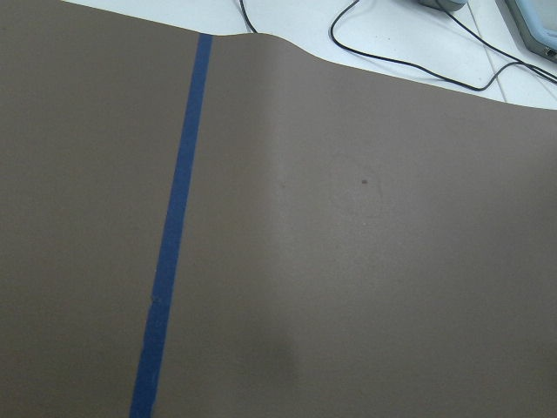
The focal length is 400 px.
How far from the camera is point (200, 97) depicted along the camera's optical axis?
28.0 cm

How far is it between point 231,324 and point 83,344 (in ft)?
0.227

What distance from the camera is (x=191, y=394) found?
18.8cm

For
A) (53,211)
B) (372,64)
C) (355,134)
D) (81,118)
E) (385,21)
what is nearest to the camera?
(53,211)

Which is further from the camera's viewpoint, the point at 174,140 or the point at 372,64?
the point at 372,64

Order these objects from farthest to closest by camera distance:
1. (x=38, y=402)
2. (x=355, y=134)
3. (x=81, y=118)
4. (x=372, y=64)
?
(x=372, y=64), (x=355, y=134), (x=81, y=118), (x=38, y=402)

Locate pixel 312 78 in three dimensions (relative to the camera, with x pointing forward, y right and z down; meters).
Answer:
(0.319, 0.027, -0.104)

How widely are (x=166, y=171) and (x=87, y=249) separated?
0.209 ft

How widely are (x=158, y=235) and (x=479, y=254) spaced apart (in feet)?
0.681

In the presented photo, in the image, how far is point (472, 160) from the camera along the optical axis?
12.56 inches

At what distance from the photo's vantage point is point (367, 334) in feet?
0.736

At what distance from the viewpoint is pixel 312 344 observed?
21.4 centimetres

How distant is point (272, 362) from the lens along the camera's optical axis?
20.4 centimetres

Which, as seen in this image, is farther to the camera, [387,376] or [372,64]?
[372,64]

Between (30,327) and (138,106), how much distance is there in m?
0.146

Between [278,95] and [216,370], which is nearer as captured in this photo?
[216,370]

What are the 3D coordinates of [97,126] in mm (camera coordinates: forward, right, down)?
(247, -111, -52)

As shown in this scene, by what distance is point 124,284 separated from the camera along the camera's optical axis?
205 millimetres

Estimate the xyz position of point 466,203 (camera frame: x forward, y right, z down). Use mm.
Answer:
(294, 136, -6)

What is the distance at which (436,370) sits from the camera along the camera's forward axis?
0.224 meters

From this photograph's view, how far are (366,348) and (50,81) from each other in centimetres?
25.1

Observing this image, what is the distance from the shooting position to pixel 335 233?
0.252 meters

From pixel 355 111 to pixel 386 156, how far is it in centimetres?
4.4
